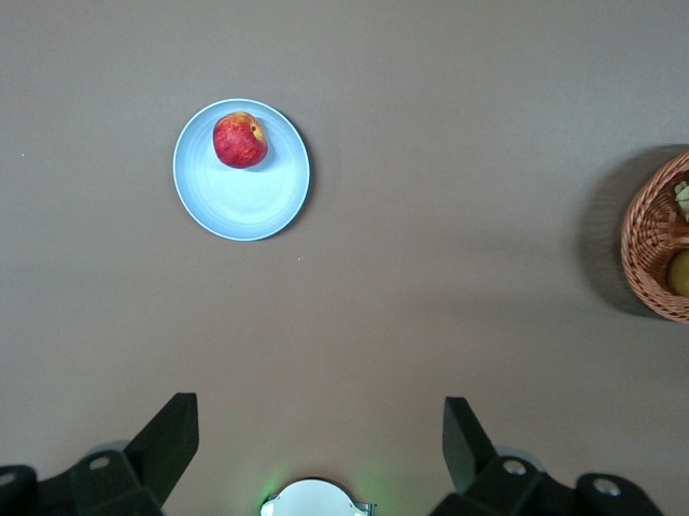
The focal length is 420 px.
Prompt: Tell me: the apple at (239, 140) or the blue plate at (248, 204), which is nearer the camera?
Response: The apple.

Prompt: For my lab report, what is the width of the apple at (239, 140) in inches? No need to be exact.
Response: 3 inches.

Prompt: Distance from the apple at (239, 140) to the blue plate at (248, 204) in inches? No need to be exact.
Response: 5 inches.

